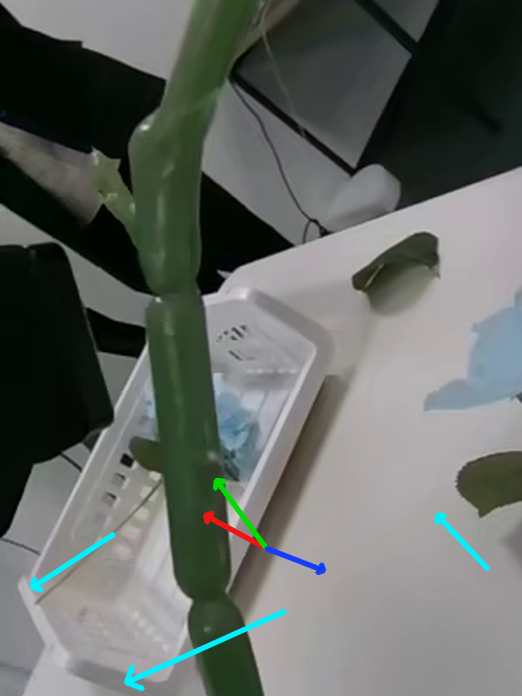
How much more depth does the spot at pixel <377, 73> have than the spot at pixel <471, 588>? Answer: Roughly 2.3 m
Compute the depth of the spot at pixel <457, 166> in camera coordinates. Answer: Roughly 2.2 m
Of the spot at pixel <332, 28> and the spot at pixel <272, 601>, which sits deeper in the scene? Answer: The spot at pixel <332, 28>
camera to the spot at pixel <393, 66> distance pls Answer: Roughly 2.8 m
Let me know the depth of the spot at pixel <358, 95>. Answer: Roughly 2.7 m
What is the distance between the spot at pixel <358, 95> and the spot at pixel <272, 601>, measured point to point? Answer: Roughly 2.5 m
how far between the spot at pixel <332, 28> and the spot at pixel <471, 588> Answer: Roughly 2.6 m
